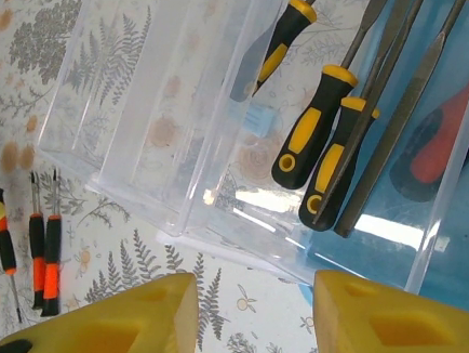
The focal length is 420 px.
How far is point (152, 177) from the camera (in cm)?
36.6
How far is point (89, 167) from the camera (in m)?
0.42
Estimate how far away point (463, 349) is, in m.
0.06
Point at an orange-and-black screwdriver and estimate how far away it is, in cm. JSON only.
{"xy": [37, 236], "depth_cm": 43.1}
